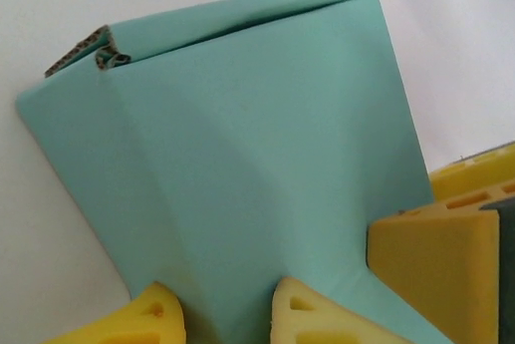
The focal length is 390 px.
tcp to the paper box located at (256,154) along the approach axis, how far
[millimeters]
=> 12 millimeters
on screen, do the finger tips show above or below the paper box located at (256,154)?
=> below
